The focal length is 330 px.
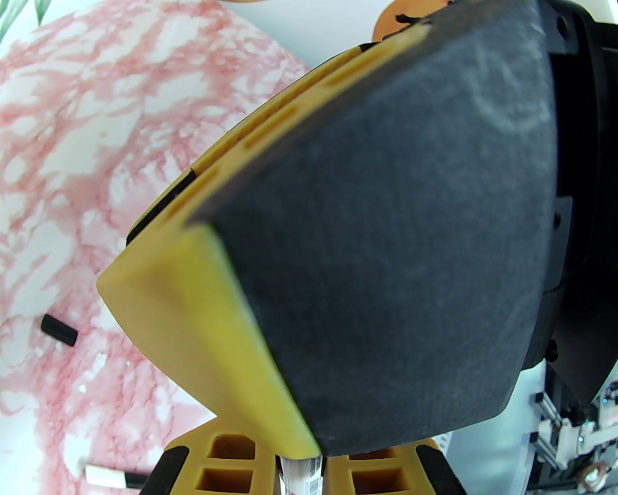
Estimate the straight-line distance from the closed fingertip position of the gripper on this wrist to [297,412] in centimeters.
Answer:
6.3

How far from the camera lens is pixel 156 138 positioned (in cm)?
30.1

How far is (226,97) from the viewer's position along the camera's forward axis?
37.8cm

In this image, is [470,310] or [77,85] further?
[77,85]

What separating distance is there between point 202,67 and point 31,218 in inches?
11.71

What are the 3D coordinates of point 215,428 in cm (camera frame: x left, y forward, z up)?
(2.1, 7.0, -4.5)

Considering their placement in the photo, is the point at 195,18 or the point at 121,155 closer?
the point at 121,155

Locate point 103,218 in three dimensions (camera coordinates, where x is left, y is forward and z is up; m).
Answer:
(0.171, 0.244, 0.027)

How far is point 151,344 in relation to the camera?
0.045 m

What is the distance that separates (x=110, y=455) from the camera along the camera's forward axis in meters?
0.173

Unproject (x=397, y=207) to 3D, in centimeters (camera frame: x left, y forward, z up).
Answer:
(-0.8, 2.6, 0.3)

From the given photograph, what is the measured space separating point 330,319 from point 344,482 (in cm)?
5.0

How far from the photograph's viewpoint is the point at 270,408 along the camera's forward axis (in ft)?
0.115

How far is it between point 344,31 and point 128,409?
0.616m

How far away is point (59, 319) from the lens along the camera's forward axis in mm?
194

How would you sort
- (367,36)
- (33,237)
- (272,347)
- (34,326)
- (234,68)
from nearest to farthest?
(272,347)
(34,326)
(33,237)
(234,68)
(367,36)

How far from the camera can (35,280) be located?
19.0cm

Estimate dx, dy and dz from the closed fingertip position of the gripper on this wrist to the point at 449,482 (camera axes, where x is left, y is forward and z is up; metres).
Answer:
(-0.035, -0.045, -0.001)

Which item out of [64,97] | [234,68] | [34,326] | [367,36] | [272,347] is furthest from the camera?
[367,36]

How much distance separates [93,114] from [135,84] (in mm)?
71

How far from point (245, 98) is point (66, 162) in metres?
0.248

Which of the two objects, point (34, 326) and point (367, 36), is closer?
point (34, 326)

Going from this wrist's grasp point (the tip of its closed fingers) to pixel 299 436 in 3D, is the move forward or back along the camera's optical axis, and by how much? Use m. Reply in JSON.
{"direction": "back", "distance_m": 0.054}

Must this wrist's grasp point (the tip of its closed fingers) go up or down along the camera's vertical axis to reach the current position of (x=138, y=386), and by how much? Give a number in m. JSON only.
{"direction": "down", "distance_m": 0.060}

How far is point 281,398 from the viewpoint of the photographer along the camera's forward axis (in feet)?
0.111

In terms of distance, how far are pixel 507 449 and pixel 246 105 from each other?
0.765m

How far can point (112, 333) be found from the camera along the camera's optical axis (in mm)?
216
